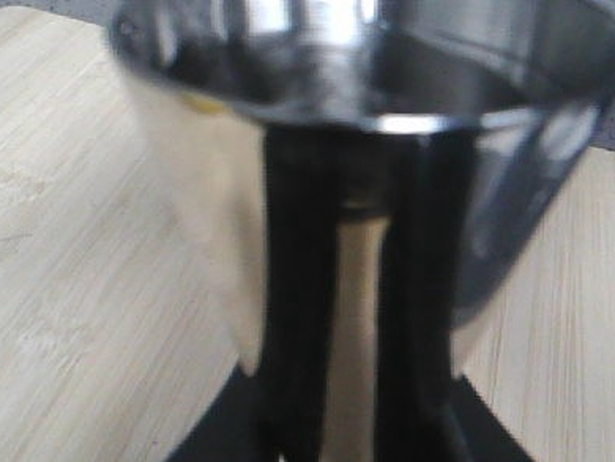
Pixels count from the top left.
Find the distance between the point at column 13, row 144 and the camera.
about 261 mm
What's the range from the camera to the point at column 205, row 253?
about 67 mm
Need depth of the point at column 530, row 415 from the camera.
about 200 mm
